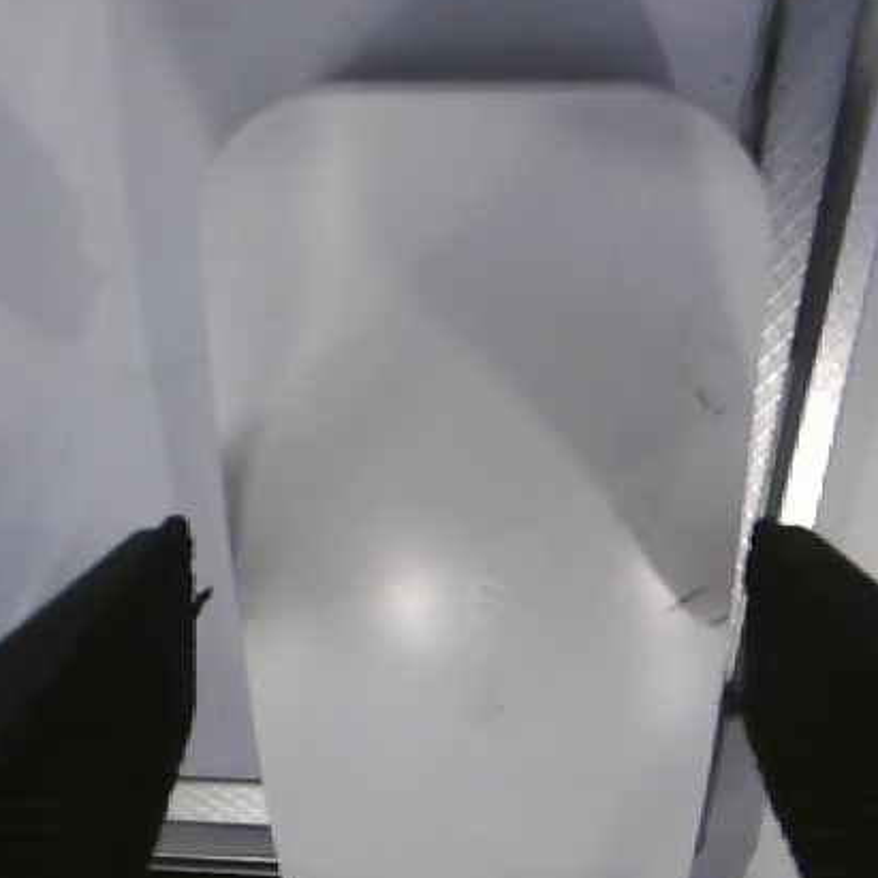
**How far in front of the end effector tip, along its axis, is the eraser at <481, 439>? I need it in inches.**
0.3 inches.

